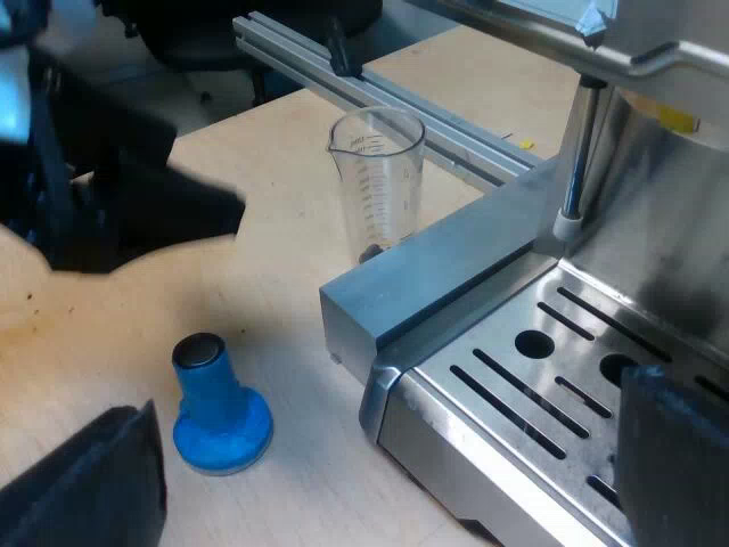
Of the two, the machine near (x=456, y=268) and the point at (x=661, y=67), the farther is the machine near (x=456, y=268).
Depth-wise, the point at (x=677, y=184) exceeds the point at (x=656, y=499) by 20.8 cm.
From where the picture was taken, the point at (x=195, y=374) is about 32.1 cm away.
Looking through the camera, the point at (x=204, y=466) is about 35.1 cm away.
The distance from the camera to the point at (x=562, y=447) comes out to 29.6 cm.
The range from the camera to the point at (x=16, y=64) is 26.1 cm.
